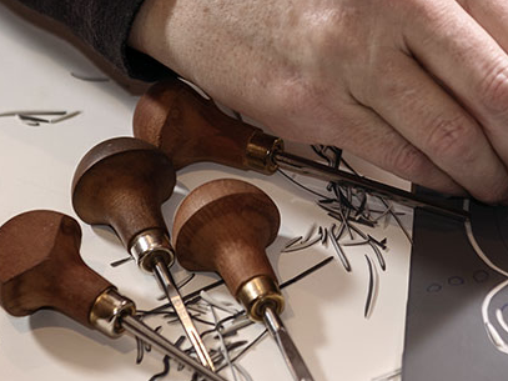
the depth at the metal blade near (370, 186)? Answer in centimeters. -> about 54 cm
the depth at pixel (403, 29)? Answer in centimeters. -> about 50 cm
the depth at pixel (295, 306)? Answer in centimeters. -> about 51 cm
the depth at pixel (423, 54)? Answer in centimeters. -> about 50 cm
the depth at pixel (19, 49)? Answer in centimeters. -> about 61 cm
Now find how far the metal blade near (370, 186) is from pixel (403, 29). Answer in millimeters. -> about 71 mm
